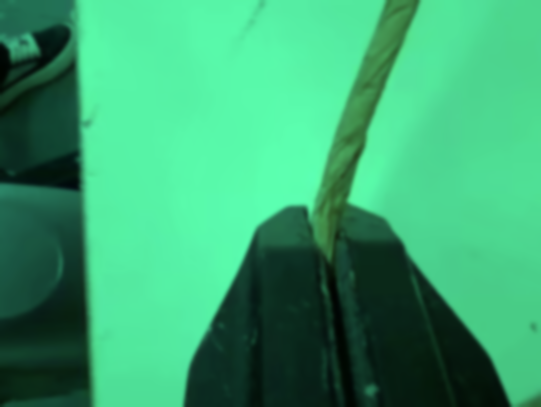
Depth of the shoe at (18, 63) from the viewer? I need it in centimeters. 123.7
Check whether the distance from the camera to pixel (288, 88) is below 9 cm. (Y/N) N
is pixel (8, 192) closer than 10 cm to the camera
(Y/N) N
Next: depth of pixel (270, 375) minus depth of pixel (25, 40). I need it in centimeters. -119.4
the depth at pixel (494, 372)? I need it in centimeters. 6.7
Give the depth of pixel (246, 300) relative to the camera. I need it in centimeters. 7.3
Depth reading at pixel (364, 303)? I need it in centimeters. 7.0
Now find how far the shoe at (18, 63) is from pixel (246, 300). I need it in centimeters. 130.4
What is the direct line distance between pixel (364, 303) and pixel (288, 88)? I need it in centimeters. 7.6
